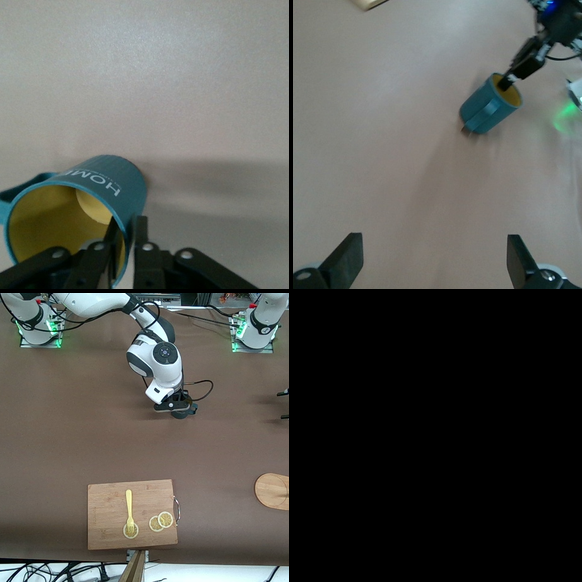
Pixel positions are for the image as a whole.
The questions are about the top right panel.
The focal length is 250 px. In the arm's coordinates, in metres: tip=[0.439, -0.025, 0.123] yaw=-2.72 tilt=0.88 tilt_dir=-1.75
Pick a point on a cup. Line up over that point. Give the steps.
Cup: at (490, 106)
Spot straight below the gripper: (370, 266)
Error right in the picture ≈ 0.147 m
Error up in the picture ≈ 0.256 m
Picture right, in the arm's axes = (cos(yaw), sin(yaw)) = (cos(-2.72), sin(-2.72)) = (-0.912, -0.409)
Picture up, in the arm's axes = (-sin(yaw), cos(yaw)) = (0.409, -0.912)
Move = error right · picture right + error up · picture up = 0.147 · (-0.912, -0.409) + 0.256 · (0.409, -0.912) = (-0.029, -0.294) m
New position = tip + move = (0.439, -0.025) + (-0.029, -0.294) = (0.410, -0.319) m
Length of the move = √((-0.029)² + (-0.294)²) = 0.295 m
Already lined up (within 0.02 m)? 0.295 ≥ 0.02, so no
